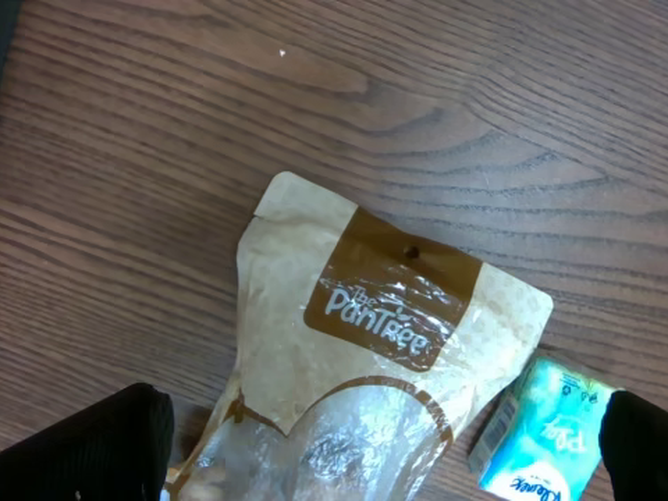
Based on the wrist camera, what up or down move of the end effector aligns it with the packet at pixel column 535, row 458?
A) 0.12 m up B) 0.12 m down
B
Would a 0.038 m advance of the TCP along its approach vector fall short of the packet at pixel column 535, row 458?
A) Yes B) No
A
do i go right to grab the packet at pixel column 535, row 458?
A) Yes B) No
A
